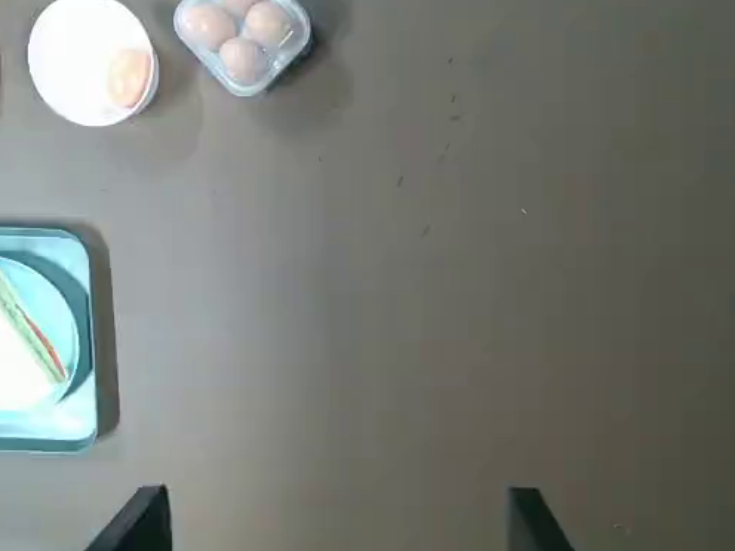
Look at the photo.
**what depth is the tray at pixel <85, 434> at**
It's about 0.637 m away.

**Can you tell how far the spot at pixel <100, 70> is from the camera?**
Depth: 0.565 m.

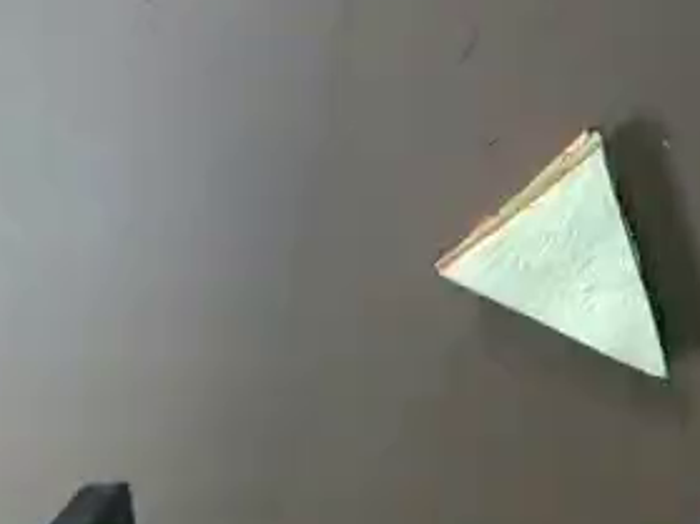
**what depth is the spot at pixel <186, 414> at**
It's about 0.640 m away.

**Can you tell how far the spot at pixel <126, 16> is from the camera?**
Depth: 0.590 m.

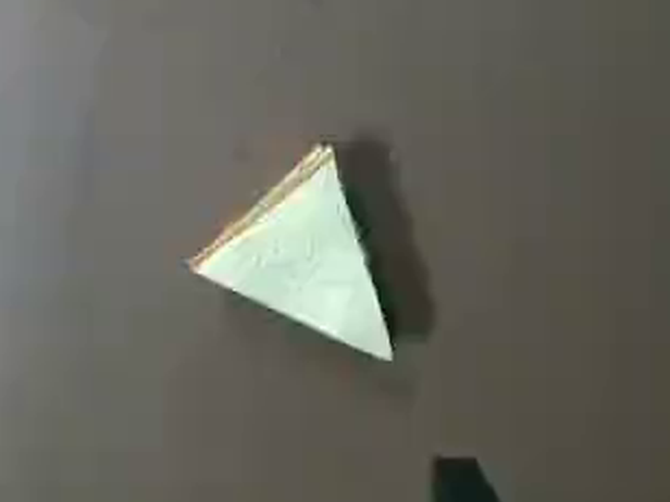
**what depth is the spot at pixel <457, 203> at**
It's about 0.600 m away.

**Can you tell how far the sandwich at pixel <299, 255> is from the camera?**
Depth: 0.545 m.

